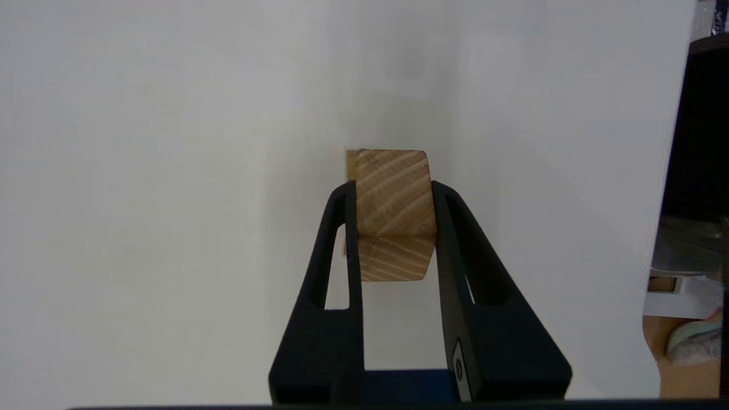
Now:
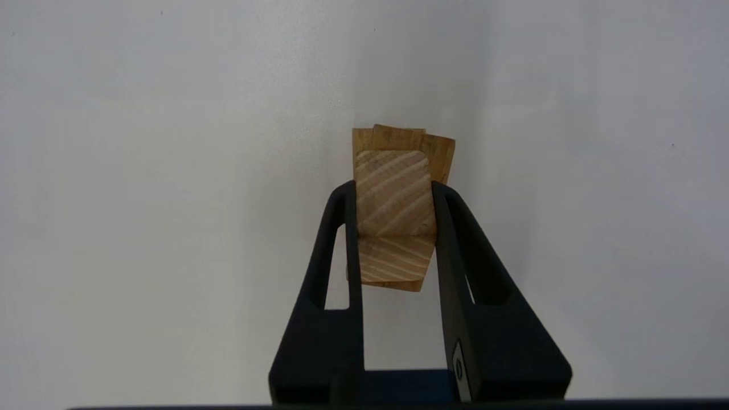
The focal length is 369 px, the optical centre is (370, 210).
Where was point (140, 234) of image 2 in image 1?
[186, 236]
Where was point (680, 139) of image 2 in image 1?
[580, 155]
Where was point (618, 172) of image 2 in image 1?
[537, 180]
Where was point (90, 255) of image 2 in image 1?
[148, 253]
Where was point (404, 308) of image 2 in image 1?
[384, 287]
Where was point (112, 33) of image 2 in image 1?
[169, 92]
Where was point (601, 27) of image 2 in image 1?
[516, 78]
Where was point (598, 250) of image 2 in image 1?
[527, 239]
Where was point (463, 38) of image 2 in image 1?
[418, 88]
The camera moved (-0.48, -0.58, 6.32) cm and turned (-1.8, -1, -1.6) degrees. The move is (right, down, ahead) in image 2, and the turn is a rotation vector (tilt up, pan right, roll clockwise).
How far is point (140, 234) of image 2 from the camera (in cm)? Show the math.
Same point in image 1: (186, 236)
Lens distortion: small
Corrected for the turn = (186, 236) rotated by (1.8, 1, 1.6) degrees = (194, 219)
Parallax in x = 194 - 140 = 54 px
Pixels from centre = 194 - 370 = -176 px
Depth = (focal length * move right - pixels from centre * move ahead) / parallax = (369 * (-0.48) - (-176) * 6.32) / 54 = (-177.12 - (-1112.32)) / 54 = 935.2 / 54 = 17.3 cm
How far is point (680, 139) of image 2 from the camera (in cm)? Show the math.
Same point in image 1: (580, 155)
Lens distortion: small
Corrected for the turn = (580, 155) rotated by (1.8, 1, 1.6) degrees = (591, 149)
Parallax in x = 591 - 680 = -89 px
Pixels from centre = 591 - 370 = 221 px
Depth = (focal length * move right - pixels from centre * move ahead) / parallax = (369 * (-0.48) - 221 * 6.32) / (-89) = (-177.12 - 1396.72) / (-89) = -1573.84 / (-89) = 17.7 cm
